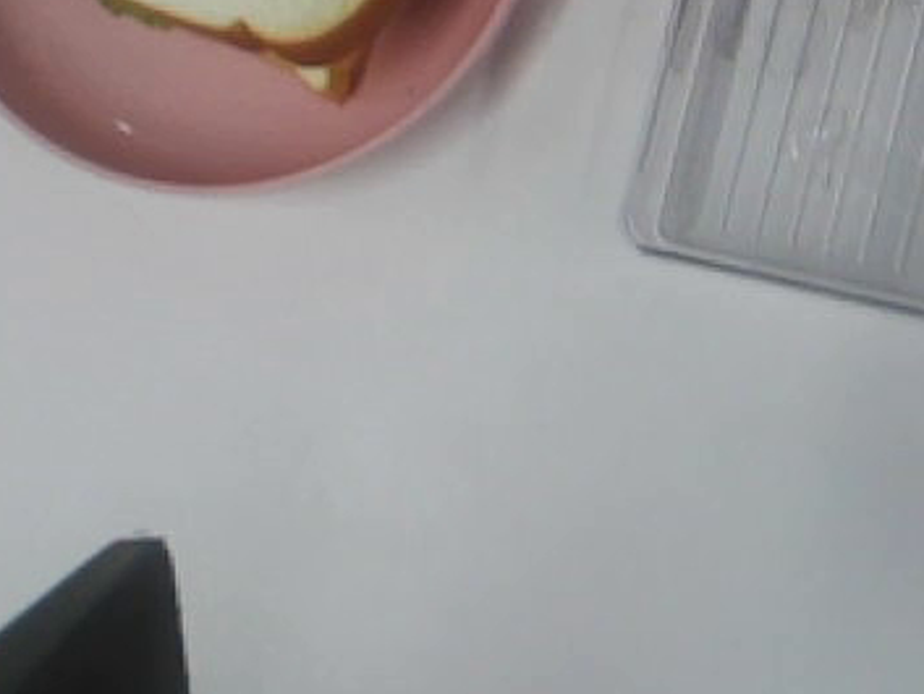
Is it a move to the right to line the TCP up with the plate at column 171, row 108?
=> No
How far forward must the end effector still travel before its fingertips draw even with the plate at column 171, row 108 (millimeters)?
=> 317 millimeters
